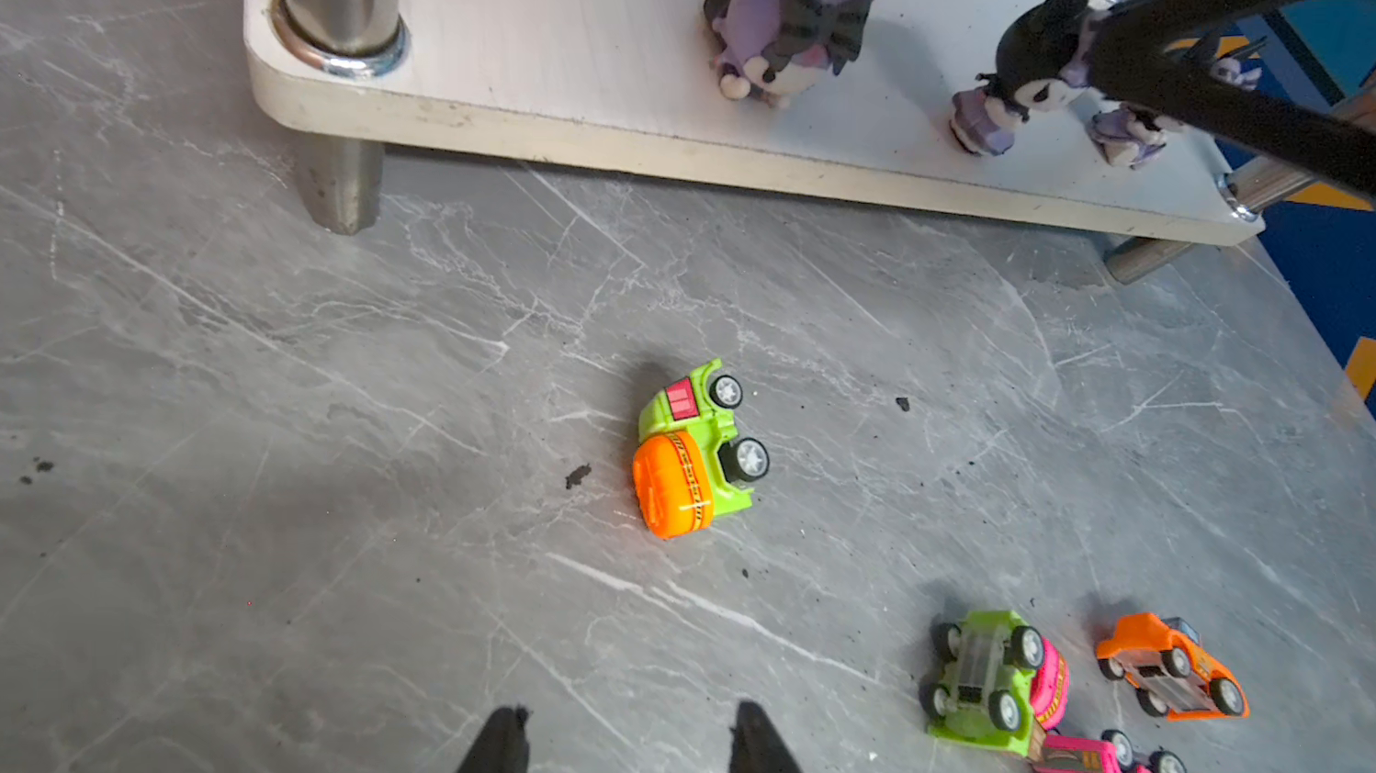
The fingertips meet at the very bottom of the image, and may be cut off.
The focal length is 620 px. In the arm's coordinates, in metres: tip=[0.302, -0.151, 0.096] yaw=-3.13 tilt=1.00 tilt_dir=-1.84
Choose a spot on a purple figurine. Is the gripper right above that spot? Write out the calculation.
Purple figurine: at (794, 25)
Spot straight below the gripper: (496, 738)
Gap right in the image ≈ 0.045 m
Gap up in the image ≈ 0.161 m
Image right, in the arm's axes = (cos(yaw), sin(yaw)) = (cos(-3.13), sin(-3.13)) = (-1.000, -0.012)
Image up, in the arm's axes = (-sin(yaw), cos(yaw)) = (0.012, -1.000)
Move = gap right * image right + gap up * image up = 0.045 * (-1.000, -0.012) + 0.161 * (0.012, -1.000) = (-0.043, -0.162) m
New position = tip + move = (0.302, -0.151) + (-0.043, -0.162) = (0.259, -0.313) m
Distance to move = sqrt((-0.043)^2 + (-0.162)^2) = 0.168 m
Lined up (within 0.02 m)? 0.168 >= 0.02, so no
